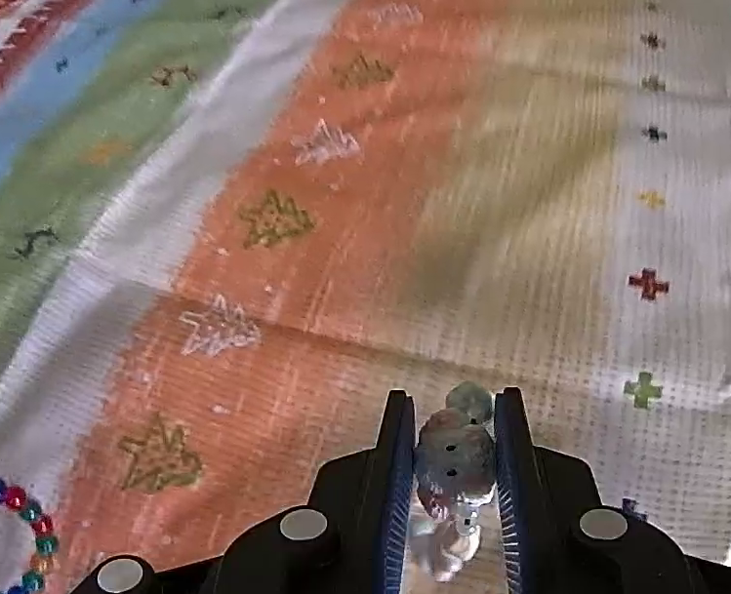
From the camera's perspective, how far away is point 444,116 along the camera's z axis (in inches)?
13.61

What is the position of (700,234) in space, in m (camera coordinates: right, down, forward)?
(0.171, -0.031, 0.273)

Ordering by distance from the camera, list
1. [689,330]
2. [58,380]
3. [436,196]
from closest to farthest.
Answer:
[689,330] < [58,380] < [436,196]

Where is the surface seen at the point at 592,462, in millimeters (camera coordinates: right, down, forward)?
(87, 66, 217)

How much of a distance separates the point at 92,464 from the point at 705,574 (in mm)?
246

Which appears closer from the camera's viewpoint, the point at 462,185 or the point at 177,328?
the point at 177,328

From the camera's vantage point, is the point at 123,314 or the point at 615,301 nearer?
the point at 615,301

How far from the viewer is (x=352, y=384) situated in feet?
0.833

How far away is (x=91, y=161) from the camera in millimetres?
358

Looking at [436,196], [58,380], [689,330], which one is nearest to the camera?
[689,330]

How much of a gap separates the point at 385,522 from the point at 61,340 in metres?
0.253

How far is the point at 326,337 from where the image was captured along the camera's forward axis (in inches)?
10.57

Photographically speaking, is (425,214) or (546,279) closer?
(546,279)

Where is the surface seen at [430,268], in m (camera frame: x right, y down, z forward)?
(0.031, -0.013, 0.281)

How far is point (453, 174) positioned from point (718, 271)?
14.9 cm

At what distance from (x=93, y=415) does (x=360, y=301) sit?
13.8 cm

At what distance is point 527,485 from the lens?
0.086 meters

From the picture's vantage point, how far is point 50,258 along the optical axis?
31.2 cm

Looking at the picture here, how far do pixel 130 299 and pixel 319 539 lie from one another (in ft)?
0.806

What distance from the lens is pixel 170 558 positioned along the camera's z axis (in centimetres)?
21.8

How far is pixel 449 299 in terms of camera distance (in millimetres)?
269

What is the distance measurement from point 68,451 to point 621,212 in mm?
295

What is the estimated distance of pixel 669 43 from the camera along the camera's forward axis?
14.73 inches
